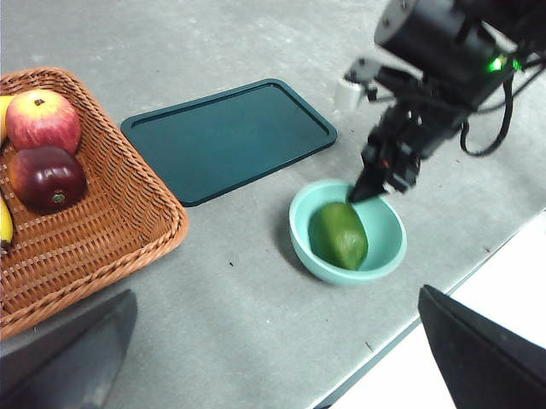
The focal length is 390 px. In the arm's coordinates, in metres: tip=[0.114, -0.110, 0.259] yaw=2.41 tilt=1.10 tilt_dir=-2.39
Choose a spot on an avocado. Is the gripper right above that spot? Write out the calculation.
Avocado: pixel (341, 234)
Spot straight below the gripper: below the picture
Offset right in the picture ~ 0.096 m
Offset up in the picture ~ 0.184 m
Picture right, in the arm's axes = (cos(yaw), sin(yaw)) = (cos(2.41), sin(2.41)) = (-0.744, 0.668)
Picture up, in the arm's axes = (-sin(yaw), cos(yaw)) = (-0.668, -0.744)
Move = offset right * picture right + offset up * picture up = 0.096 * (-0.744, 0.668) + 0.184 * (-0.668, -0.744) = (-0.194, -0.073) m
Goal = tip + move = (0.114, -0.110) + (-0.194, -0.073) = (-0.080, -0.183) m
Distance to move = sqrt((-0.194)**2 + (-0.073)**2) = 0.207 m
Lined up (within 0.02 m)? 0.207 >= 0.02, so no
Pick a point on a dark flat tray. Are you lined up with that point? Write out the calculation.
Dark flat tray: pixel (226, 137)
Spot straight below the gripper: below the picture
Offset right in the picture ~ -0.036 m
Offset up in the picture ~ 0.355 m
Picture right, in the arm's axes = (cos(yaw), sin(yaw)) = (cos(2.41), sin(2.41)) = (-0.744, 0.668)
Picture up, in the arm's axes = (-sin(yaw), cos(yaw)) = (-0.668, -0.744)
Move = offset right * picture right + offset up * picture up = -0.036 * (-0.744, 0.668) + 0.355 * (-0.668, -0.744) = (-0.210, -0.288) m
Goal = tip + move = (0.114, -0.110) + (-0.210, -0.288) = (-0.096, -0.398) m
Distance to move = sqrt((-0.210)**2 + (-0.288)**2) = 0.356 m
Lined up (within 0.02 m)? 0.356 >= 0.02, so no
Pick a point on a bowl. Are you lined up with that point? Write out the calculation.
Bowl: pixel (299, 225)
Spot straight below the gripper: below the picture
Offset right in the picture ~ 0.053 m
Offset up in the picture ~ 0.198 m
Picture right, in the arm's axes = (cos(yaw), sin(yaw)) = (cos(2.41), sin(2.41)) = (-0.744, 0.668)
Picture up, in the arm's axes = (-sin(yaw), cos(yaw)) = (-0.668, -0.744)
Move = offset right * picture right + offset up * picture up = 0.053 * (-0.744, 0.668) + 0.198 * (-0.668, -0.744) = (-0.172, -0.112) m
Goal = tip + move = (0.114, -0.110) + (-0.172, -0.112) = (-0.058, -0.222) m
Distance to move = sqrt((-0.172)**2 + (-0.112)**2) = 0.205 m
Lined up (within 0.02 m)? 0.205 >= 0.02, so no
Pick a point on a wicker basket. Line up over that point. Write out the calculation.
Wicker basket: pixel (112, 214)
Spot straight below the gripper: below the picture
Offset right in the picture ~ -0.141 m
Offset up in the picture ~ 0.203 m
Picture right, in the arm's axes = (cos(yaw), sin(yaw)) = (cos(2.41), sin(2.41)) = (-0.744, 0.668)
Picture up, in the arm's axes = (-sin(yaw), cos(yaw)) = (-0.668, -0.744)
Move = offset right * picture right + offset up * picture up = -0.141 * (-0.744, 0.668) + 0.203 * (-0.668, -0.744) = (-0.031, -0.245) m
Goal = tip + move = (0.114, -0.110) + (-0.031, -0.245) = (0.083, -0.355) m
Distance to move = sqrt((-0.031)**2 + (-0.245)**2) = 0.247 m
Lined up to begin with (within 0.02 m)? 0.247 >= 0.02, so no
